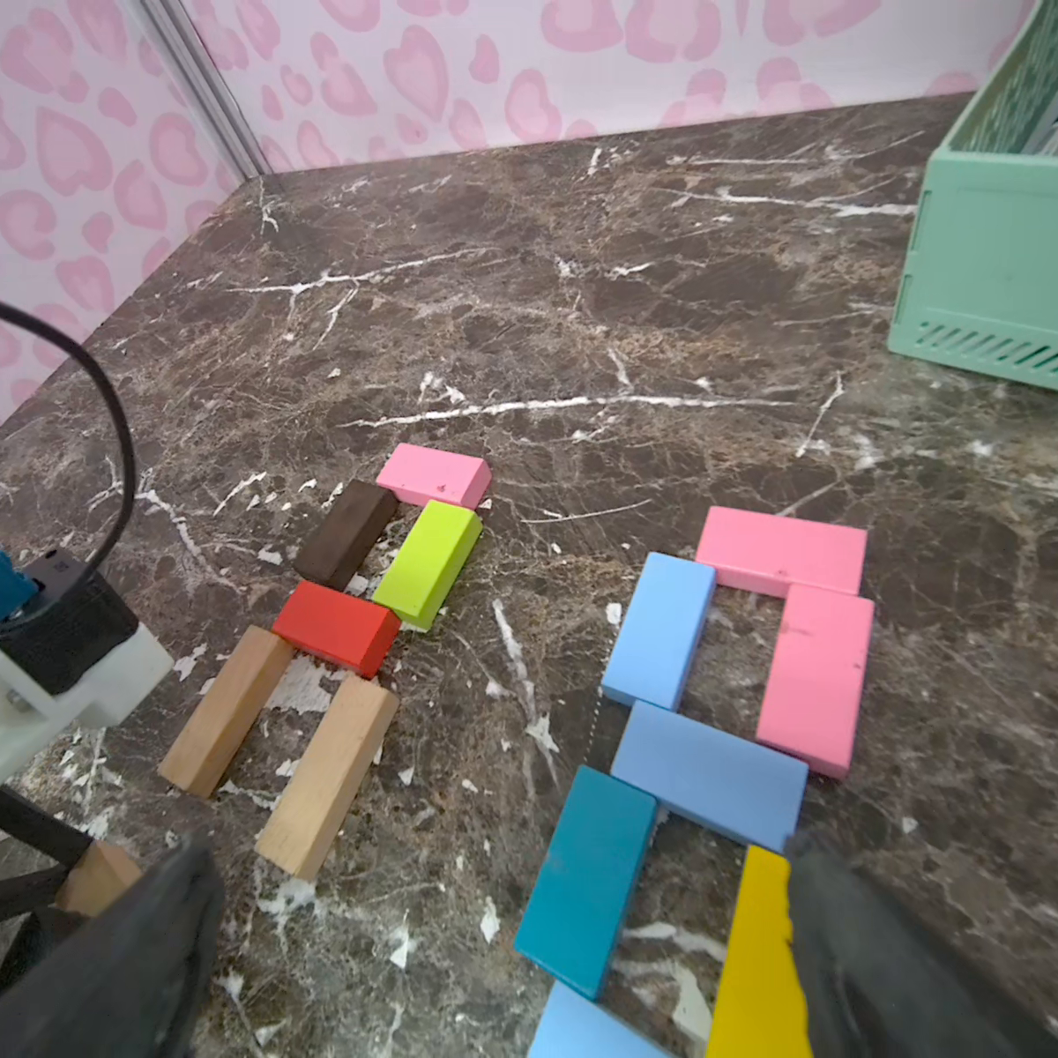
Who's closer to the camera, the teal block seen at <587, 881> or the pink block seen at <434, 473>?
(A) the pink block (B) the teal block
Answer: B
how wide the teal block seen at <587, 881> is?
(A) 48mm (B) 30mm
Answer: B
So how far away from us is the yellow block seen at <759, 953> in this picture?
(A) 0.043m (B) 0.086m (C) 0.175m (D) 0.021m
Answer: C
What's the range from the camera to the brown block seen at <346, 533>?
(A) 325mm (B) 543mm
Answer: A
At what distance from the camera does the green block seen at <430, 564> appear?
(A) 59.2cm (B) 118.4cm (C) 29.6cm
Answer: C
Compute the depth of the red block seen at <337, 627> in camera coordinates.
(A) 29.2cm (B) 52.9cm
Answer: A
